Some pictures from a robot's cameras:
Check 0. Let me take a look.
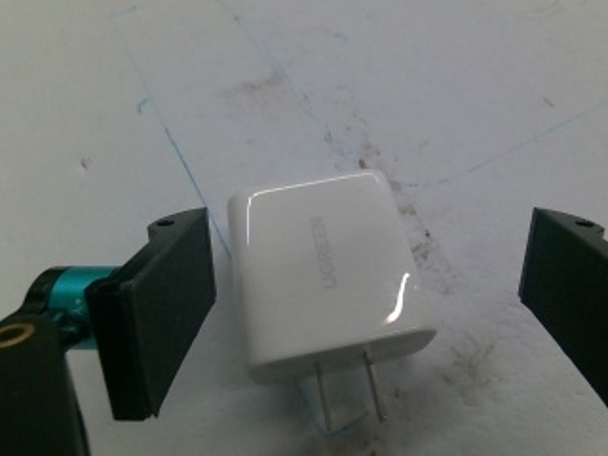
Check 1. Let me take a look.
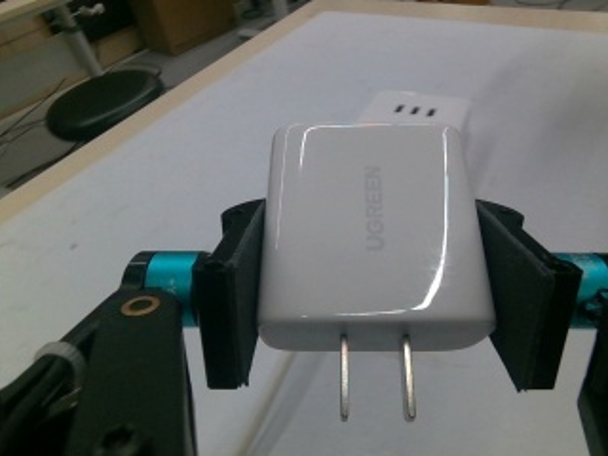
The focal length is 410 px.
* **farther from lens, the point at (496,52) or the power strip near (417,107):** The point at (496,52).
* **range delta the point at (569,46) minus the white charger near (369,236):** 365 mm.
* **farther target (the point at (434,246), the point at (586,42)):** The point at (586,42).
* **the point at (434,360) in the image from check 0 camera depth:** 115 mm.
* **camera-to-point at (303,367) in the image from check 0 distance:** 105 mm.
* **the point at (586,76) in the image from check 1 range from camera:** 404 mm.
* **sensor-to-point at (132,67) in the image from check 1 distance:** 2748 mm.
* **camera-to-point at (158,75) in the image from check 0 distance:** 184 mm.
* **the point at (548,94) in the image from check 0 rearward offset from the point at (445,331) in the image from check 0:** 49 mm.
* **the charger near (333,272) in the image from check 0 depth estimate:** 105 mm.
